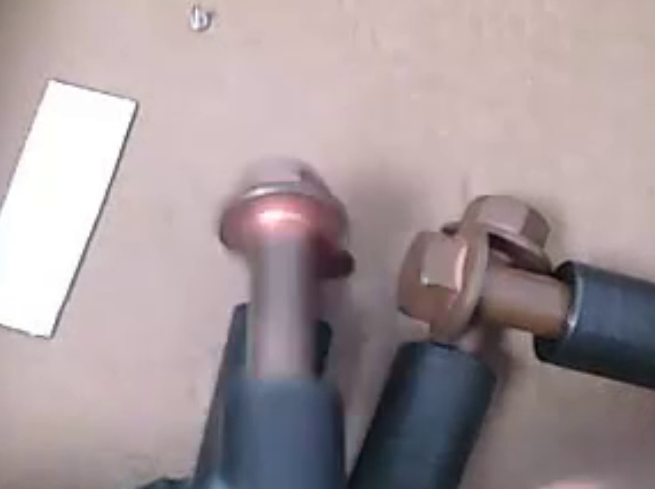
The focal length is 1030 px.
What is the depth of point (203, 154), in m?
0.20
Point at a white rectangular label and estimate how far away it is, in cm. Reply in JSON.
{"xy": [56, 207], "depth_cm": 19.9}
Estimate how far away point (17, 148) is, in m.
0.20
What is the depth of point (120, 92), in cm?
20.7
